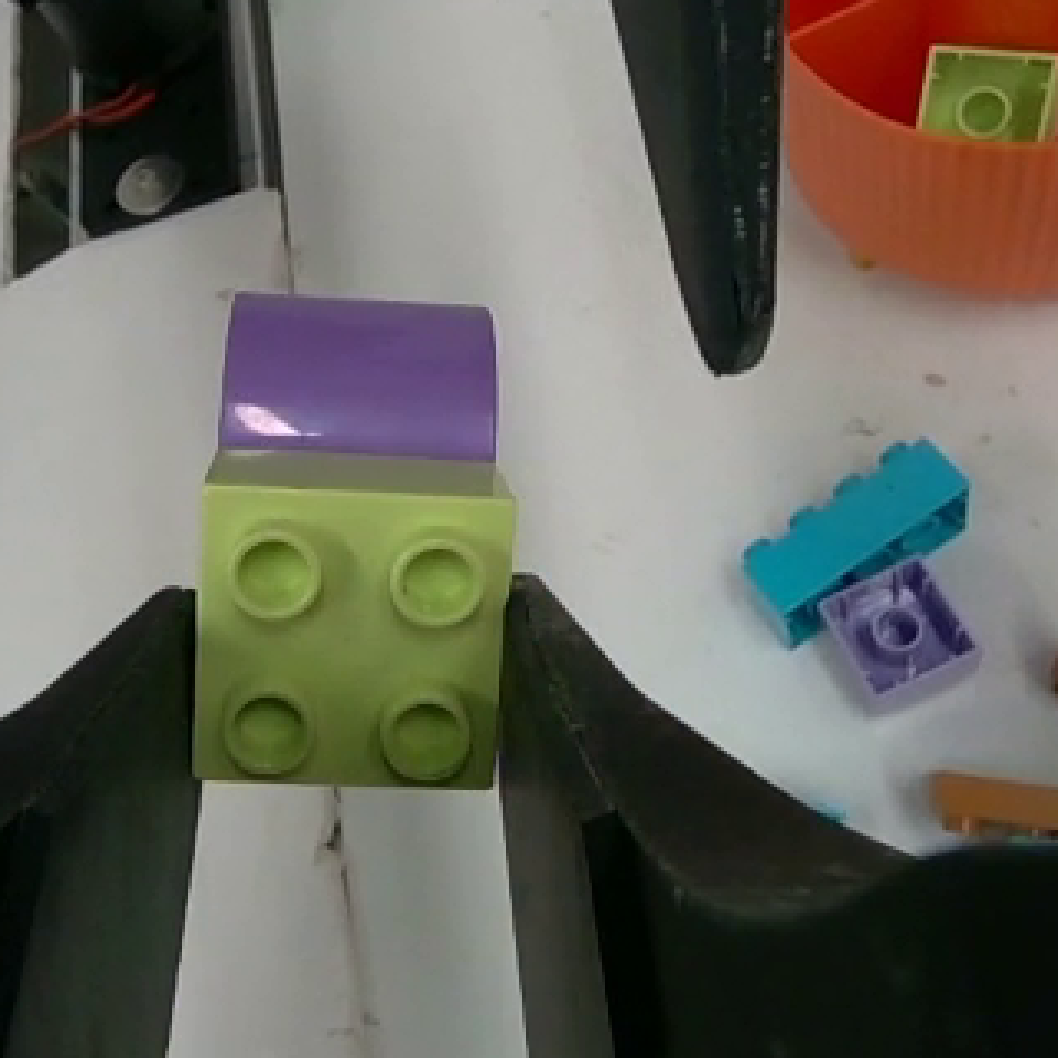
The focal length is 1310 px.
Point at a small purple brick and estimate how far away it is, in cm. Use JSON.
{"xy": [904, 646], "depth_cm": 35.0}
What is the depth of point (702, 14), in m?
0.126
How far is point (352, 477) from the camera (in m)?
0.137
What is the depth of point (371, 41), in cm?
54.4
